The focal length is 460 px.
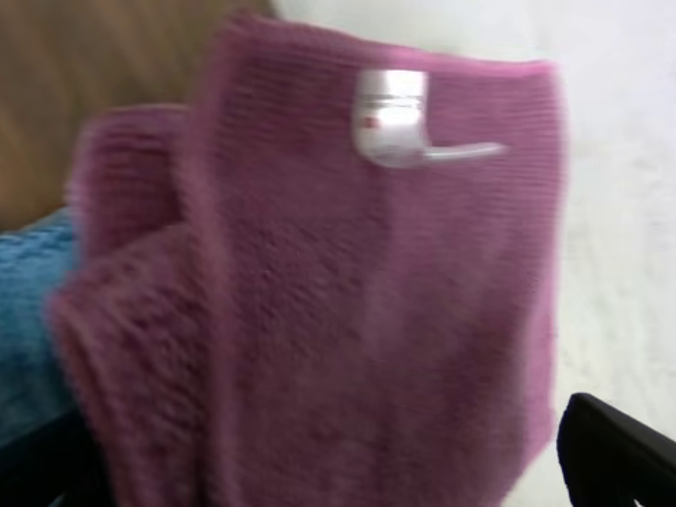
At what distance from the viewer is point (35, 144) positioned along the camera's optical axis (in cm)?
13.9

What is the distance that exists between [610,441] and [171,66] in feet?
0.55

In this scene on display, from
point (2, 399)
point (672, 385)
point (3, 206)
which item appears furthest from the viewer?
point (672, 385)

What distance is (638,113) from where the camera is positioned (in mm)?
198

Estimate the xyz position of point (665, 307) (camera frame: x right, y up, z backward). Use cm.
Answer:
(17.2, -2.8, -23.5)

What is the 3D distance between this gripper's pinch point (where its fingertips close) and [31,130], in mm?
125

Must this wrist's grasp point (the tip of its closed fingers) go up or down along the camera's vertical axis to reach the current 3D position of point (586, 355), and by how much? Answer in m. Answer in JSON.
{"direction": "down", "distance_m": 0.026}

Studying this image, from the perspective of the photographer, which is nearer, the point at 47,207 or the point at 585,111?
the point at 47,207

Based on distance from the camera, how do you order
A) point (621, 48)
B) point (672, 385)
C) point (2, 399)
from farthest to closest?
point (672, 385) > point (621, 48) > point (2, 399)

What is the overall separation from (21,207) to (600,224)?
24.4 centimetres

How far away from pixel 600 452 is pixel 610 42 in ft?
0.58

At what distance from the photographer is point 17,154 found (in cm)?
13.6

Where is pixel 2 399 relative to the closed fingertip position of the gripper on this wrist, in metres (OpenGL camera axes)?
(-0.071, 0.003, -0.001)

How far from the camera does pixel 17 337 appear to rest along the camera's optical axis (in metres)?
0.10

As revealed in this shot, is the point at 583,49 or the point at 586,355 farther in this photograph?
the point at 586,355

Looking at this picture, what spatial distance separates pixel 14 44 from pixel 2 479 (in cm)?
13.0

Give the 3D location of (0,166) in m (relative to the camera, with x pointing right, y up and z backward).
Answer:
(-0.098, 0.025, -0.133)

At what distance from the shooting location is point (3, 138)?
0.438 feet

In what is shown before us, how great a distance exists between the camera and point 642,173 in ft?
0.69

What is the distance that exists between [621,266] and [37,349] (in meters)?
0.25

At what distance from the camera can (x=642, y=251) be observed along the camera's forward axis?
22.6 cm

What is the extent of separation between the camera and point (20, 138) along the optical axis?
0.14 m

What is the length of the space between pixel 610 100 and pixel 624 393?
174mm

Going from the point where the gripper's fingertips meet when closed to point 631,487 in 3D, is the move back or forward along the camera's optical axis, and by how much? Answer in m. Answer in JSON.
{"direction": "back", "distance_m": 0.023}

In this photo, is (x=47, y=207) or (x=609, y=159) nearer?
(x=47, y=207)

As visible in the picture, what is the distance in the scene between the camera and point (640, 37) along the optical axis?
184 mm

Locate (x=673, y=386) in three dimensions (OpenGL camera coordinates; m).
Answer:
(0.192, -0.076, -0.255)
